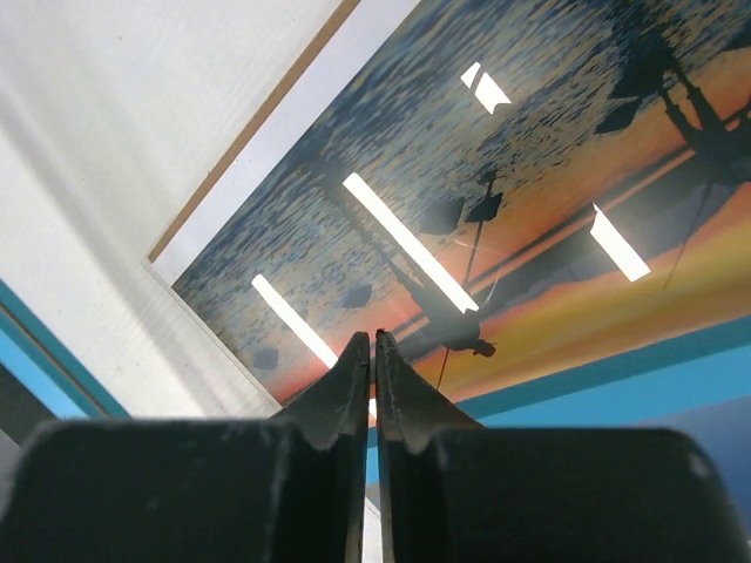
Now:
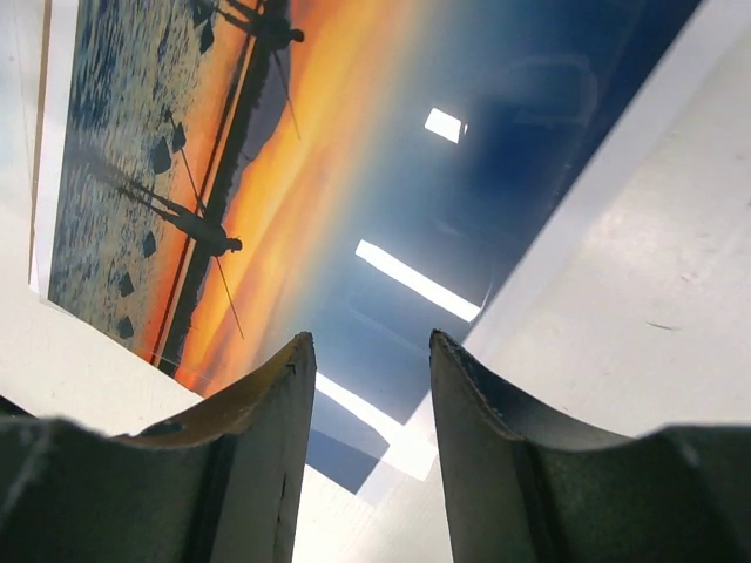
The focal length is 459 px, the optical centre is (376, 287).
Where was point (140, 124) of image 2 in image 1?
[436, 168]
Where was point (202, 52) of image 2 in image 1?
[598, 131]
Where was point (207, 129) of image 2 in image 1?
[537, 219]
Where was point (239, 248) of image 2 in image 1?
[488, 354]
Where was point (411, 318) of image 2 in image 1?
hidden
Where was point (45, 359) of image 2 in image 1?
[126, 334]
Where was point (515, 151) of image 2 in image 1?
out of view
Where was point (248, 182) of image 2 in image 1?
[552, 299]
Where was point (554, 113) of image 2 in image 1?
out of view
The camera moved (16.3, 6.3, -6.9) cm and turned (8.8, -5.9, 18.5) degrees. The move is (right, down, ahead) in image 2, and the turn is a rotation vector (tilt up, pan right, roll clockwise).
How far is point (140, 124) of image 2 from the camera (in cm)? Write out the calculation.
Same point in image 1: (436, 168)
Lens distortion: small
Corrected for the turn = (436, 168) rotated by (-8.8, 5.9, -18.5) degrees = (452, 219)
Parallax in x = 452 - 140 = 312 px
Pixels from centre = 452 - 376 = 76 px
Depth = (focal length · move right - pixels from centre · move ahead) / parallax = (459 · 16.3 - 76 · (-6.9)) / 312 = (7481.7 - (-524.4)) / 312 = 8006.1 / 312 = 25.7 cm
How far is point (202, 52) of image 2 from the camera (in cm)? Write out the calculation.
Same point in image 1: (598, 131)
Lens distortion: small
Corrected for the turn = (598, 131) rotated by (-8.8, 5.9, -18.5) degrees = (594, 131)
Parallax in x = 594 - 202 = 392 px
Pixels from centre = 594 - 376 = 218 px
Depth = (focal length · move right - pixels from centre · move ahead) / parallax = (459 · 16.3 - 218 · (-6.9)) / 392 = (7481.7 - (-1504.2)) / 392 = 8985.9 / 392 = 22.9 cm
